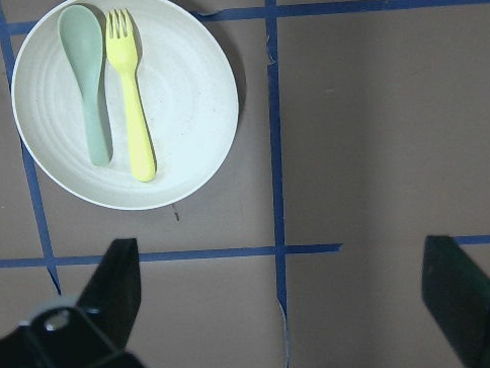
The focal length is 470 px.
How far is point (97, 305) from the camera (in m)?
0.108
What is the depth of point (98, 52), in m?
0.411
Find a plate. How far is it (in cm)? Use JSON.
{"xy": [188, 94], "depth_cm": 43.3}
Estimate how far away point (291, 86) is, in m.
0.432
